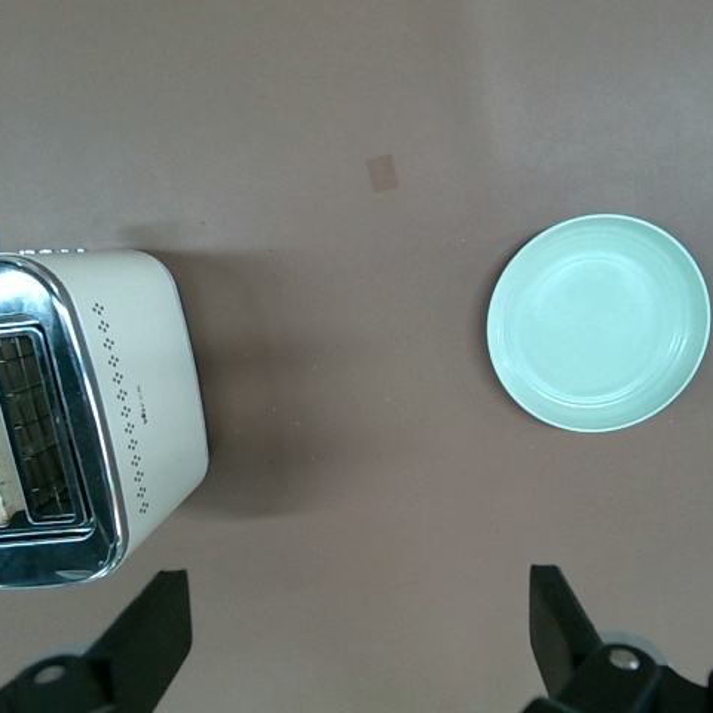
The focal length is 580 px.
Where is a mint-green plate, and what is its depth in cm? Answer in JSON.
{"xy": [597, 312], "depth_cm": 53.2}
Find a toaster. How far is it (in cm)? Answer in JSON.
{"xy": [73, 334], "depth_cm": 38.9}
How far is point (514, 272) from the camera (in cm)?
52.1
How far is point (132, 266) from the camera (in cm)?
49.0
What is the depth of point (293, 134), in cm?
52.2
